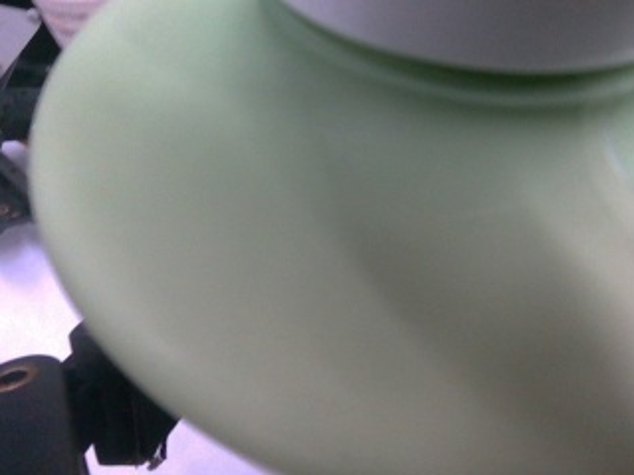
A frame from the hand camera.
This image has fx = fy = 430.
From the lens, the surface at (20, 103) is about 0.29 meters away.
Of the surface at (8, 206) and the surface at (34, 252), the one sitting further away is the surface at (34, 252).
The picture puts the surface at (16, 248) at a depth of 0.31 meters.
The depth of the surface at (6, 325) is 0.28 meters.
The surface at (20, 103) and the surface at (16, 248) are 0.10 meters apart.
